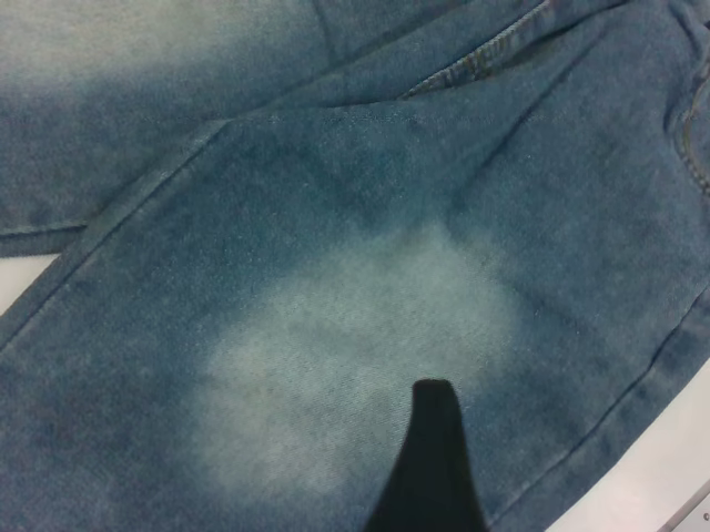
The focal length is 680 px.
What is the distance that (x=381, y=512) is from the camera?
0.08 meters

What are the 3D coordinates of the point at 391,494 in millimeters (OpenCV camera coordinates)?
(4, 29, 88)

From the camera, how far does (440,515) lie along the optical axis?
8.3 centimetres

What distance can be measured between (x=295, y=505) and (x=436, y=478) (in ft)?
0.51

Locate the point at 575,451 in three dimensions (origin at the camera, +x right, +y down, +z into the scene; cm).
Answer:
(8.7, 7.3, 28.1)

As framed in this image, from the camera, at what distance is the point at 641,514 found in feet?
1.01

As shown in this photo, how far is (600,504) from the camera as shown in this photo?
0.30m

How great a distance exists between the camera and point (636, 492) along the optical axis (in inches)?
12.16

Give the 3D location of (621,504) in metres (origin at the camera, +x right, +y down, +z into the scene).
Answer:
(0.115, 0.103, 0.305)

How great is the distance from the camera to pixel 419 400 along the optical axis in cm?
11.5

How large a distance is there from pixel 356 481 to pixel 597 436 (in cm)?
11.0

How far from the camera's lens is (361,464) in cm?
24.5

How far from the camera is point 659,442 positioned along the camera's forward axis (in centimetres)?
31.7

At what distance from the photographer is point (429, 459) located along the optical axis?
97 mm
